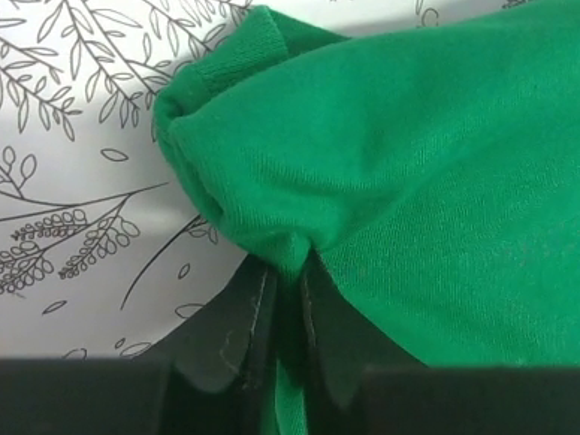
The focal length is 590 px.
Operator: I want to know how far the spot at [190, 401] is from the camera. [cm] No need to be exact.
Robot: about 4 cm
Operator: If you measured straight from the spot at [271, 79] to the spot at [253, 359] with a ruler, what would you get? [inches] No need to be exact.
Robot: about 2 in
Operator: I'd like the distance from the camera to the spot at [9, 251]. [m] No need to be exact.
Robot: about 0.12 m
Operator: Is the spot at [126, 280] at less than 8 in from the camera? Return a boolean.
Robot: true
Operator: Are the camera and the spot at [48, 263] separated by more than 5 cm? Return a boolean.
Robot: true
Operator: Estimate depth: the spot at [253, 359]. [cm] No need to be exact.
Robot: about 9 cm
